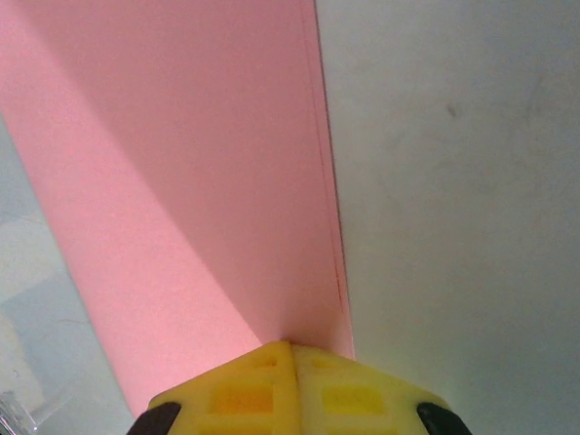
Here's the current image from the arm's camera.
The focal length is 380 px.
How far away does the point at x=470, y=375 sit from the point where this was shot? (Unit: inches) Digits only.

3

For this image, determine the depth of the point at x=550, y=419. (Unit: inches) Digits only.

3

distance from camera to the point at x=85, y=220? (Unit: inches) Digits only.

4

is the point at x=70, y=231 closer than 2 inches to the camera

no

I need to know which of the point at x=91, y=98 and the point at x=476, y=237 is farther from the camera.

point at x=91, y=98

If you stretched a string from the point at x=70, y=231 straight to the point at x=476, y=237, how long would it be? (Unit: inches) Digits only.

4

